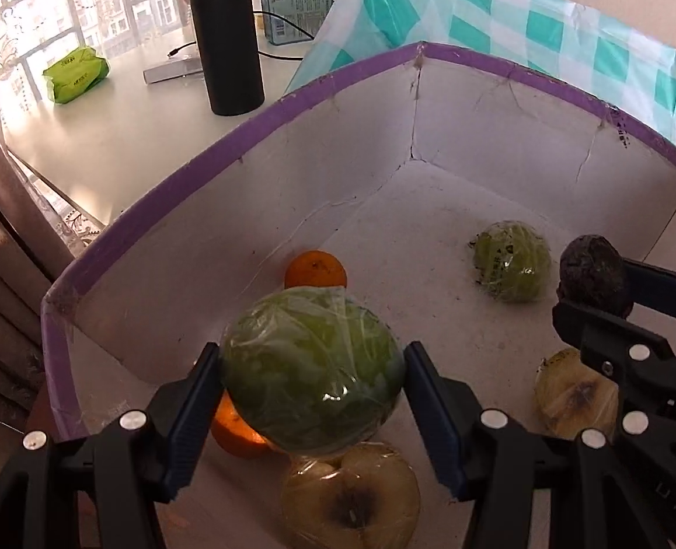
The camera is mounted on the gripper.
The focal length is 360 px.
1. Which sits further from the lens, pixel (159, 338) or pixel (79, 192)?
Pixel (79, 192)
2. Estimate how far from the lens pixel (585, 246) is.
Approximately 11.6cm
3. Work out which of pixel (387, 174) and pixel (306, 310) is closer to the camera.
Pixel (306, 310)
